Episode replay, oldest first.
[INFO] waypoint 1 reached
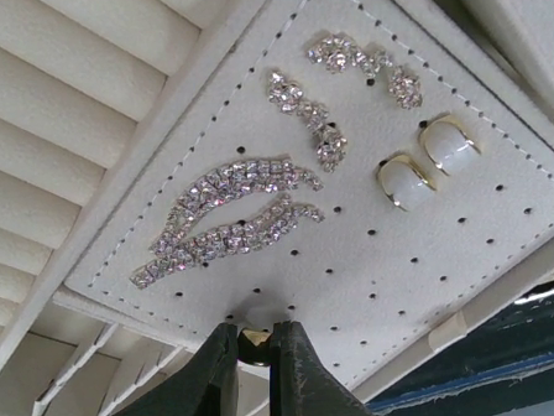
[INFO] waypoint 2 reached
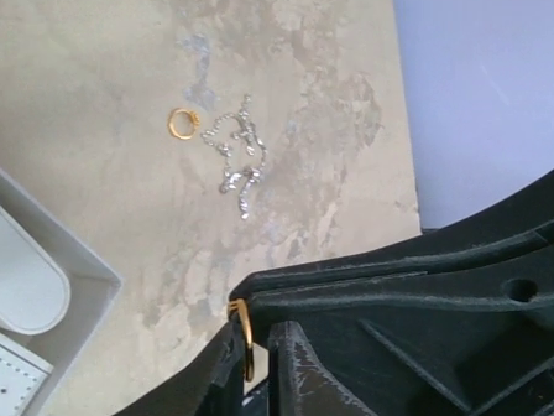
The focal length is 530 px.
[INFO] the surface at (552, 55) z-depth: 612 mm
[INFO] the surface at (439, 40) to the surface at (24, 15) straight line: 527 mm
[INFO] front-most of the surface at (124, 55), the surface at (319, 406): the surface at (319, 406)
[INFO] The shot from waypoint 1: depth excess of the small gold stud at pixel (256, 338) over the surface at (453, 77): 27 mm
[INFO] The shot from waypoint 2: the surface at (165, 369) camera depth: 380 mm
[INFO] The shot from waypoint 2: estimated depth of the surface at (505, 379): 155 mm
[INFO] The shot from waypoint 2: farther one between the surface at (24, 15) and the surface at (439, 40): the surface at (439, 40)
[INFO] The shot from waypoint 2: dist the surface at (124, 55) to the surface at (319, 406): 325 mm
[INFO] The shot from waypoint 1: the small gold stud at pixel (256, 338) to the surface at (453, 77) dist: 78 mm
